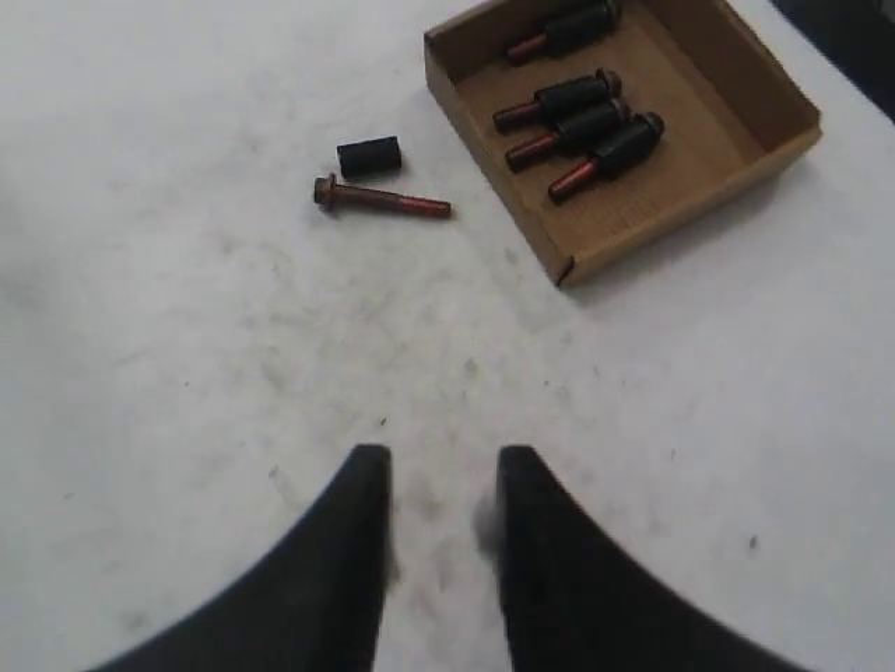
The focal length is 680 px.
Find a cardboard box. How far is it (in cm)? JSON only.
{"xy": [691, 63], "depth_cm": 40.8}
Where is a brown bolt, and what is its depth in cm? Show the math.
Pixel: (330, 195)
Opposite edges: (315, 191), (429, 199)
Size in pixels = √((429 - 315)² + (199 - 191)²) = 114 px
Actual size ≈ 6.1 cm
Distance from the camera = focal length × actual size / size in pixels = 680 × 6.1 / 114 = 36.4 cm
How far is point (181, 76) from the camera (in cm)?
40.2
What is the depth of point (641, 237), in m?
0.342
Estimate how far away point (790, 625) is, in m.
0.309
